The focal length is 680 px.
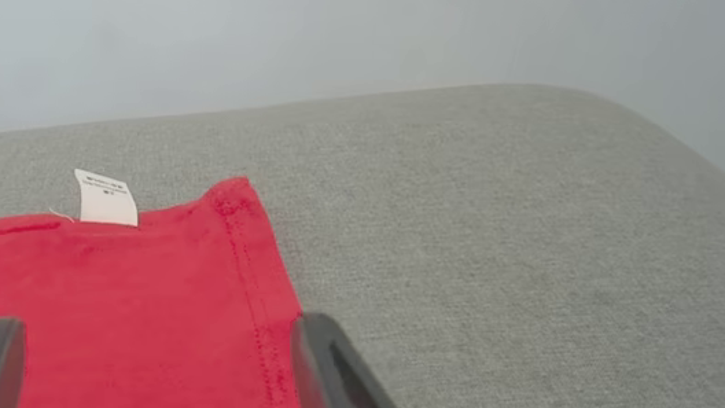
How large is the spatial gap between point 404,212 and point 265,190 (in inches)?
2.35

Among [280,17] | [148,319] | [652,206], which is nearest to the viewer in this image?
[148,319]

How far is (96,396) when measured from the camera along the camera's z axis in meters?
0.196

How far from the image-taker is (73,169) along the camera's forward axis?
30.2 cm

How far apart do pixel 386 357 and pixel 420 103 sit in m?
0.205

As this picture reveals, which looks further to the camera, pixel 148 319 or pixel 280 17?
pixel 280 17

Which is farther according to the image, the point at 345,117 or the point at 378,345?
the point at 345,117

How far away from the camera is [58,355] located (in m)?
0.208

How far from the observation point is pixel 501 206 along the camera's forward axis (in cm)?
31.4

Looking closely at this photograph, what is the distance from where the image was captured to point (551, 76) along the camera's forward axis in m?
0.721

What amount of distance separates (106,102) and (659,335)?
509mm

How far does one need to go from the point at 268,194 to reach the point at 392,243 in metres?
0.059

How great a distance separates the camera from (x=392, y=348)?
0.231 meters

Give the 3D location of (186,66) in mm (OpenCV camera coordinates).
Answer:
(-160, -127, 615)

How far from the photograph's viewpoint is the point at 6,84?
575 millimetres

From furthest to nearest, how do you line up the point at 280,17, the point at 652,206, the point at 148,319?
the point at 280,17
the point at 652,206
the point at 148,319

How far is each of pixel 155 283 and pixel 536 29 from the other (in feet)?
1.746

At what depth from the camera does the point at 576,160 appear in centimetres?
36.3

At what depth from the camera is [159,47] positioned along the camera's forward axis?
0.597 m

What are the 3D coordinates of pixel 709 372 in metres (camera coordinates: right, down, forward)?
(0.109, 0.055, 0.246)

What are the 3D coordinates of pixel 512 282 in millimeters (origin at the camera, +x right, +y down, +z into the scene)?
(53, 30, 270)

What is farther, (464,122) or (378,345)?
(464,122)

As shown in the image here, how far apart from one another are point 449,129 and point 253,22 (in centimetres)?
30.0
